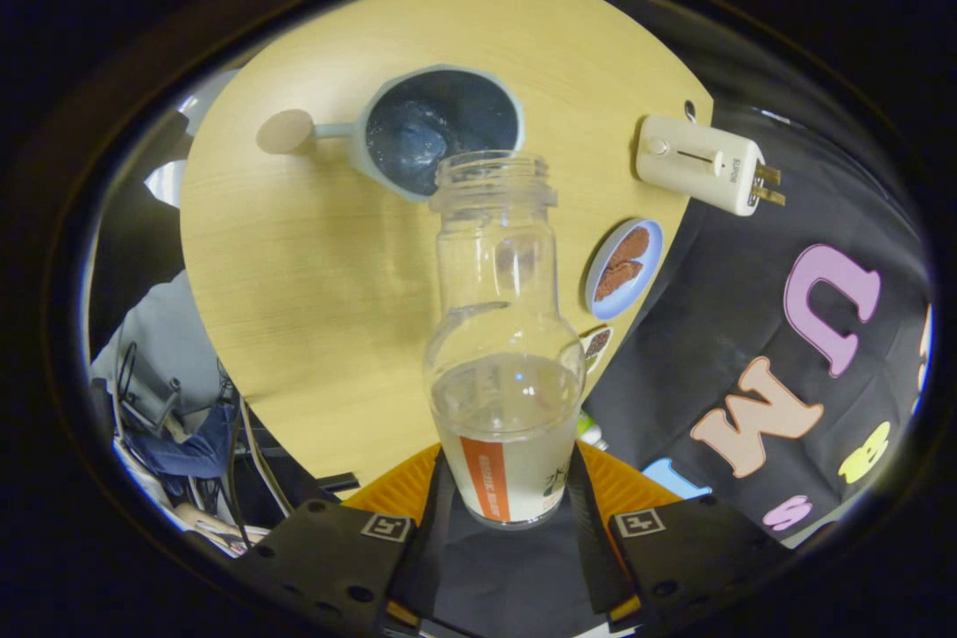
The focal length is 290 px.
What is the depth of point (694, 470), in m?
0.659
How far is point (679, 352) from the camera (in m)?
0.733
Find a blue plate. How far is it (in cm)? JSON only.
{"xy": [615, 304], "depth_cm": 50.3}
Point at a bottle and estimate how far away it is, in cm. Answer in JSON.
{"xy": [504, 357], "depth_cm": 8.7}
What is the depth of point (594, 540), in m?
0.062
